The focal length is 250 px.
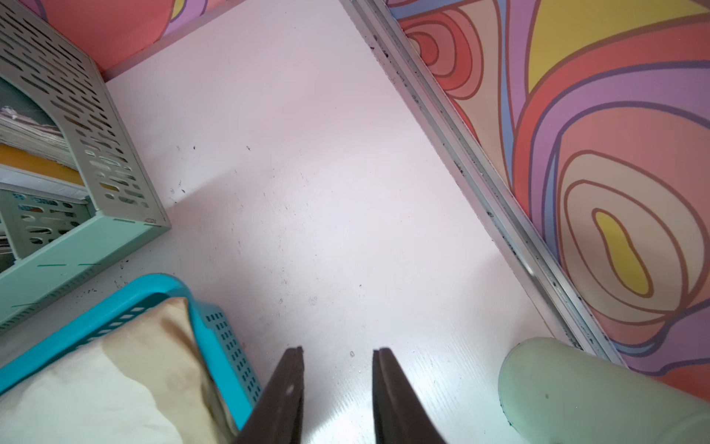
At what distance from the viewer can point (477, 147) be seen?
1.158 ft

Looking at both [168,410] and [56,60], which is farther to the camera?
[56,60]

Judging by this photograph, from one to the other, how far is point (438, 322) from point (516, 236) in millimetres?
153

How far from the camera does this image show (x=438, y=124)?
33.9 centimetres

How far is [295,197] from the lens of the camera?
0.315 m

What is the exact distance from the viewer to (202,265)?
306 mm

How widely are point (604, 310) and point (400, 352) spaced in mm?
264

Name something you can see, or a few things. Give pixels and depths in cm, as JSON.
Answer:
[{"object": "basket", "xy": [154, 286], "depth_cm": 20.1}, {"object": "green file holder", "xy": [96, 238], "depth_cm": 25.0}, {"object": "mint cup", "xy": [577, 392], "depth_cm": 20.3}]

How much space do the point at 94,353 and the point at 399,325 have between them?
0.266m

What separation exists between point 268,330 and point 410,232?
20.3 centimetres

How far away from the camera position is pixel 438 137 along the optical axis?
33.2 centimetres

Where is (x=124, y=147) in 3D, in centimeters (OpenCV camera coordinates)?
(-27.6, -8.7, 30.8)

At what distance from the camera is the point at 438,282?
29.8 centimetres

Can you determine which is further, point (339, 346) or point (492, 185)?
point (492, 185)

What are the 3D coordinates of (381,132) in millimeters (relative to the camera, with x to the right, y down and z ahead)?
(45, -110, 326)

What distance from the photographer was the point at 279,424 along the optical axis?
0.063 meters

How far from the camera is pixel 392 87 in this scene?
33.4cm

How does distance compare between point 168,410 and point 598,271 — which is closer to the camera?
point 168,410
